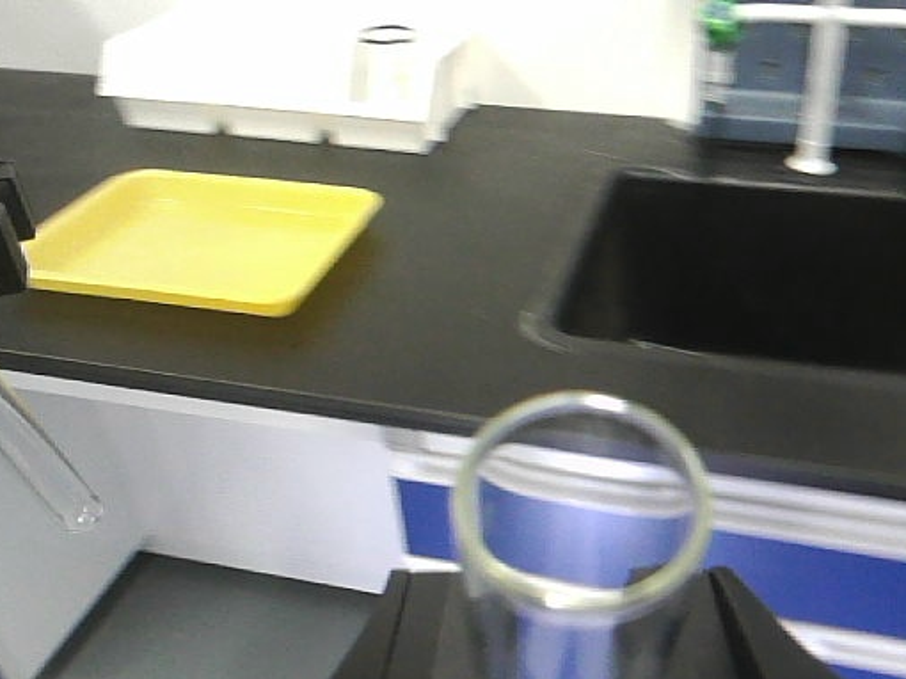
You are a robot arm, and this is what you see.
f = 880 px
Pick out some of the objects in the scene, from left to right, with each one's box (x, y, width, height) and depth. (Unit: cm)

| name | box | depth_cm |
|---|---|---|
| yellow tray | [27, 169, 355, 147] | 97.4 |
| white dish rack | [98, 0, 376, 153] | 119.6 |

